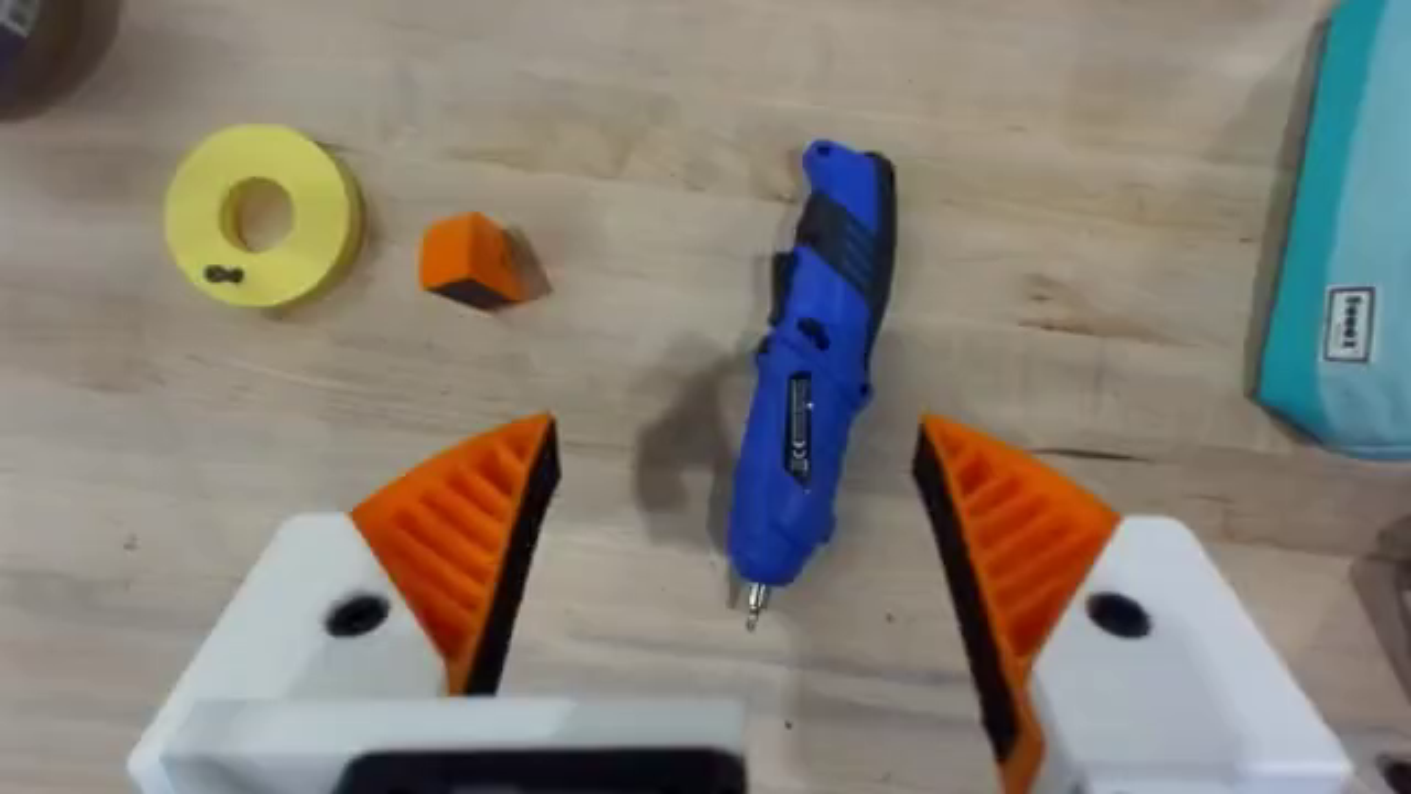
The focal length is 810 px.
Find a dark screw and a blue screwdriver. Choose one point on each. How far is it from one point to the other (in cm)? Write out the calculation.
Dark screw: pixel (221, 276), depth ≈ 37.8 cm
Blue screwdriver: pixel (821, 376), depth ≈ 35.9 cm
Gap in the image plane ≈ 28.2 cm
Depth gap = 37.8 - 35.9 = 1.9 cm
Straight-line distance = √(gap in the image plane² + depth gap²) = √(28.2² + 1.9²) = 28.3 cm
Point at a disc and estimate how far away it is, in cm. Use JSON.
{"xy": [261, 210], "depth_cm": 40.2}
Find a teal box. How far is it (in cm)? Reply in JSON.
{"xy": [1345, 221], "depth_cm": 36.3}
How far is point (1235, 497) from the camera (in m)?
0.399
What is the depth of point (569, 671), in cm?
39.9
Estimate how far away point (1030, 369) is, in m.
0.400
